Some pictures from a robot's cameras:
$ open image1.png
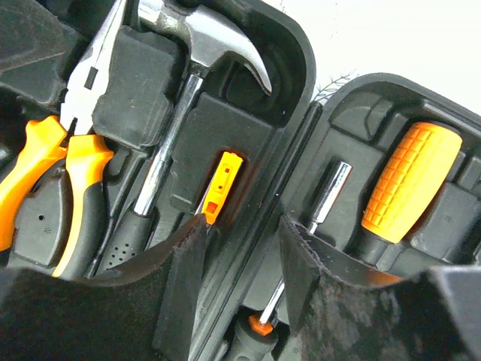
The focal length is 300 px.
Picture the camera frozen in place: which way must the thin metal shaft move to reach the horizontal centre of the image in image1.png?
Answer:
Right.
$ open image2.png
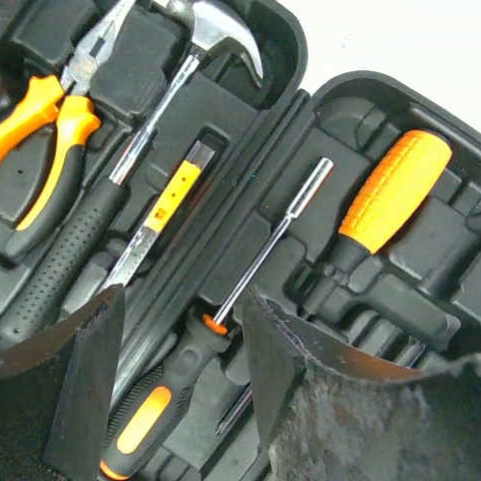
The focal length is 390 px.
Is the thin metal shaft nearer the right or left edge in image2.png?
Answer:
Right.
